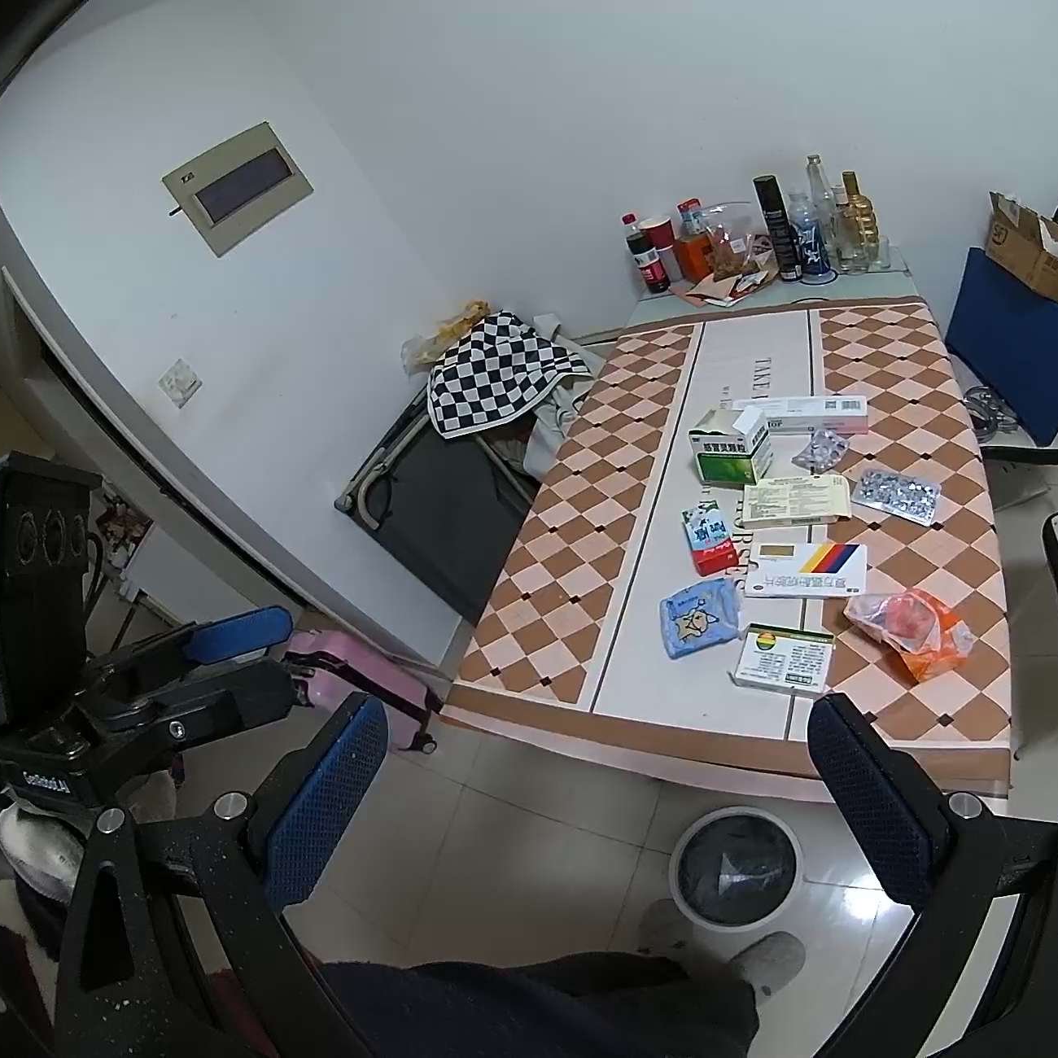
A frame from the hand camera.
Looking at the picture, what's the actual width of the blue packet?
(1) 43 millimetres
(2) 88 millimetres
2
Could you check which is nearer to the camera, the blue packet or the round bin?
(1) the round bin
(2) the blue packet
2
What's the z-distance of the checkered cloth @ x=500, y=369 from the camera?
(1) 1330 millimetres
(2) 909 millimetres
1
What's the spatial distance between the blue packet @ x=698, y=618 and the checkered cloth @ x=500, y=369?
(1) 1065 millimetres
(2) 570 millimetres
1
